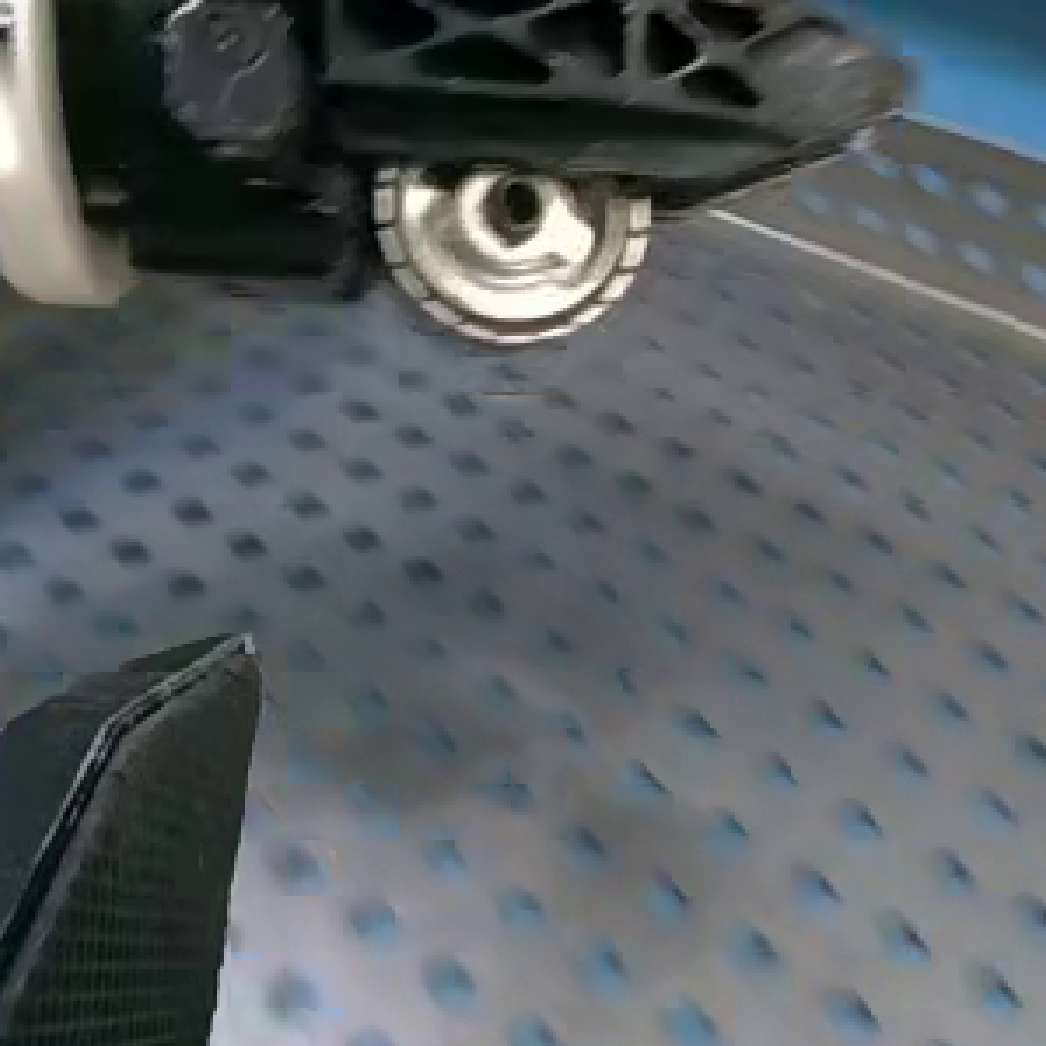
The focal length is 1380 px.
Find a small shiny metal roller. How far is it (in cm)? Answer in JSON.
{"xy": [516, 236], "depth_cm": 17.1}
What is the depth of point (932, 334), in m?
0.321
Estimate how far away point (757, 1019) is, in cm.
19.1
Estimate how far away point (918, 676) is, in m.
0.240
